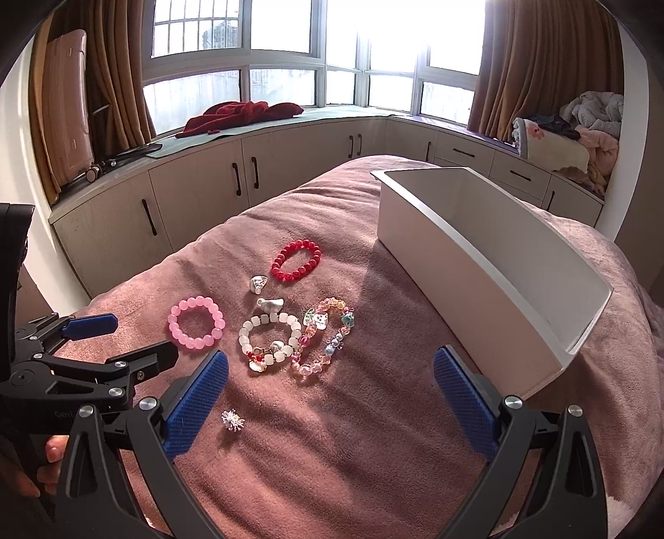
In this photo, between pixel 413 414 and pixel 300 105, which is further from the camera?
pixel 300 105

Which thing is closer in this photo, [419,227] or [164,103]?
[419,227]

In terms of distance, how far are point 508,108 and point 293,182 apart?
1.52 m

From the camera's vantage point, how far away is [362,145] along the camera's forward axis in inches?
52.66

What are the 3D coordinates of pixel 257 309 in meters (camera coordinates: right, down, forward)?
(-0.083, 0.037, 0.277)

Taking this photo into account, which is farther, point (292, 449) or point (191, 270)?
point (191, 270)

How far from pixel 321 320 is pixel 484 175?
4.712ft

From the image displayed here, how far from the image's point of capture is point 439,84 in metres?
1.50

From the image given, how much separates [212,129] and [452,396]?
3.974 feet

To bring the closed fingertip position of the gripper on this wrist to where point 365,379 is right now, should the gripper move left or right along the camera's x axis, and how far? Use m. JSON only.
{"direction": "right", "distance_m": 0.029}

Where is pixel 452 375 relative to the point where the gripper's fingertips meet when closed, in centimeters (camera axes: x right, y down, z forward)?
(5.0, 0.6, -3.5)

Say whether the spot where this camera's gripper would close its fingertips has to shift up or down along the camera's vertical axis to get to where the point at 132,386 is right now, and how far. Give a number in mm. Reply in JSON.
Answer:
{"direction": "down", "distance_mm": 19}

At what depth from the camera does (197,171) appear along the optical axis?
0.71 meters

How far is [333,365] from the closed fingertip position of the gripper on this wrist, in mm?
108

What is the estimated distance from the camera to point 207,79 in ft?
3.32

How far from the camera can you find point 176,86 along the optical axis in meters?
0.90

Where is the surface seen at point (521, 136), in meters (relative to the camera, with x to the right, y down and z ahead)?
(1.001, -0.739, 0.913)

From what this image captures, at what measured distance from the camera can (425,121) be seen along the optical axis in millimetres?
1404

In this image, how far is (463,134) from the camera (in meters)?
1.15

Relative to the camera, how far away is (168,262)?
13.67 inches

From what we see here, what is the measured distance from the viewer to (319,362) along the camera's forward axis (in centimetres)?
22.5

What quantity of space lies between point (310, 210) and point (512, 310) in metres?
0.34

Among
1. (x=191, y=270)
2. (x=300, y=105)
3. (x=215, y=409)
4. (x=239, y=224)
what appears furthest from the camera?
(x=300, y=105)

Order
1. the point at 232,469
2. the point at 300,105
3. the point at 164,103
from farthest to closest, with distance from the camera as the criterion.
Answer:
the point at 300,105, the point at 164,103, the point at 232,469

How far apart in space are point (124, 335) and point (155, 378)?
3.52 inches

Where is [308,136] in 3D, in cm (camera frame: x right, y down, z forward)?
(-10.7, -62.1, 101.4)

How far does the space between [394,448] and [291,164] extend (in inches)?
42.73
